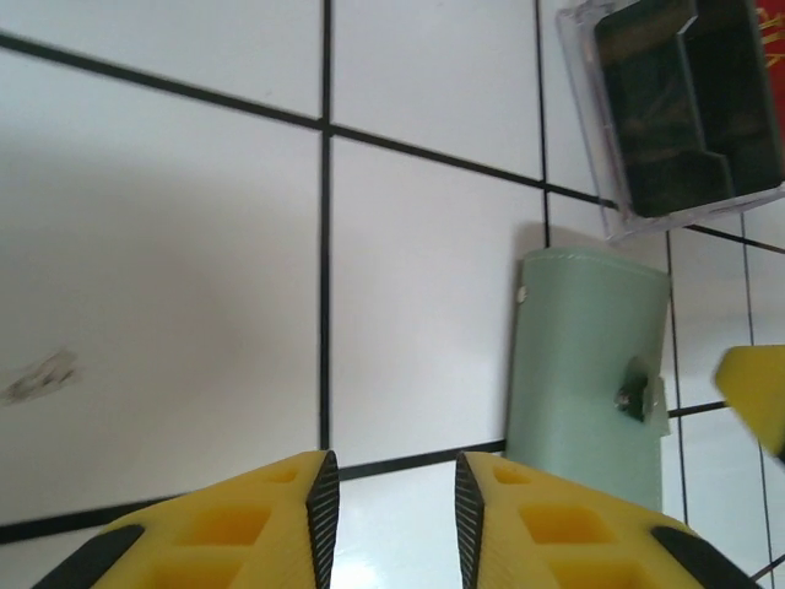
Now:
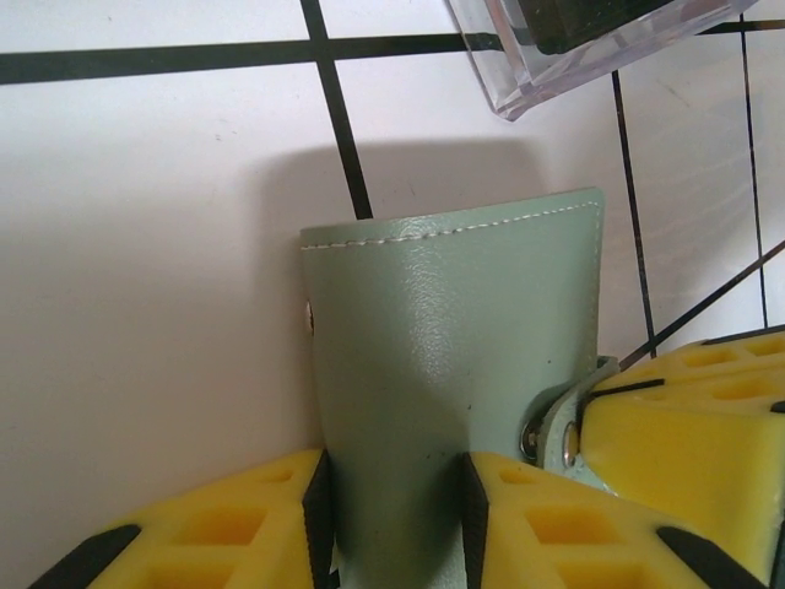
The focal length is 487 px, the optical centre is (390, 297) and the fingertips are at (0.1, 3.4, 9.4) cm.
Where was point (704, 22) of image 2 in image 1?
[719, 215]
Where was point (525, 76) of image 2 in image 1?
[627, 224]
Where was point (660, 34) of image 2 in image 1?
[696, 216]
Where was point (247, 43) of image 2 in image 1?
[520, 175]
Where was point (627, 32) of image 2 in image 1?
[679, 215]
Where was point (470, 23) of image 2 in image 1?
[604, 194]
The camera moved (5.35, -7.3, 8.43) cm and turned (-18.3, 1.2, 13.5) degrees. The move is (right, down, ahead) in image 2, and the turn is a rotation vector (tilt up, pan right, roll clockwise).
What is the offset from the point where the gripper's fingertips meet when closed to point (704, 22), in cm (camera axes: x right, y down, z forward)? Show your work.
Match in image 1: (719, 215)
Lens distortion: small
Without the rotation = (719, 215) rotated by (18.3, -1.2, -13.5) degrees = (699, -45)
Shift in y = -45 − 22 = -67 px
Pixels from centre = -45 − 297 = -342 px
Depth = (focal length × move down − pixels from centre × move ahead) / shift = (487 × (-7.3) − (-342) × 8.43) / (-67) = (-3555.1 − (-2883.06)) / (-67) = -672.04 / (-67) = 10.0 cm
Right of the camera = (x − centre x) × depth / focal length = (704 − 390) × 10.0 / 487 = 6.4 cm
Down from the camera = (y − centre y) × depth / focal length = (22 − 297) × 10.0 / 487 = -5.6 cm
Offset = (right, down, depth) − fingertips = (6.4, -5.6, 10.0) − (0.1, 3.4, 9.4) = (6.3, -9.0, 0.6) cm
Between the fingers? no
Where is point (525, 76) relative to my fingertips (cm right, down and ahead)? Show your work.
Match in image 1: (627, 224)
Lens distortion: small
Without the rotation = (627, 224) rotated by (18.3, -1.2, -13.5) degrees = (598, -8)
Shift in y = -8 − 76 = -84 px
Pixels from centre = -8 − 297 = -305 px
Depth = (focal length × move down − pixels from centre × move ahead) / shift = (487 × (-7.3) − (-305) × 8.43) / (-84) = (-3555.1 − (-2571.15)) / (-84) = -983.95 / (-84) = 11.7 cm
Right of the camera = (x − centre x) × depth / focal length = (525 − 390) × 11.7 / 487 = 3.2 cm
Down from the camera = (y − centre y) × depth / focal length = (76 − 297) × 11.7 / 487 = -5.3 cm
Offset = (right, down, depth) − fingertips = (3.2, -5.3, 11.7) − (0.1, 3.4, 9.4) = (3.1, -8.7, 2.3) cm
Between the fingers? no
